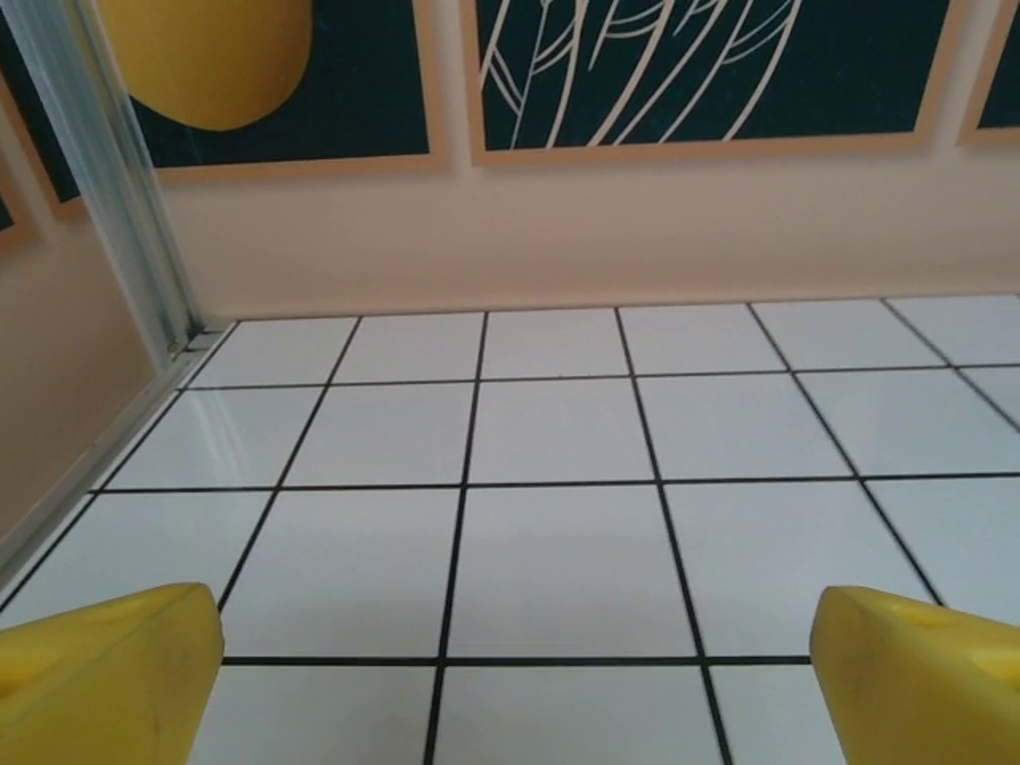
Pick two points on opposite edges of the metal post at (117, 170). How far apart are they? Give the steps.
True span: about 5.5 cm
Endpoints: (78, 187), (149, 157)
Apparent span = sqrt((149 - 78)^2 + (187 - 157)^2) = 77 px
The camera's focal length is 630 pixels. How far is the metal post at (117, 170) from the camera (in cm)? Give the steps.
Depth = focal length * true span / apparent span = 630 * 5.5 / 77 = 45.0 cm
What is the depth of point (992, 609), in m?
0.248
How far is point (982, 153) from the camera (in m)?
0.454
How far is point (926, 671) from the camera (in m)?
0.070
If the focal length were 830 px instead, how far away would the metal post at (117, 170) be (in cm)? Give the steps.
Depth = focal length * true span / apparent span = 830 * 5.5 / 77 = 59.3 cm
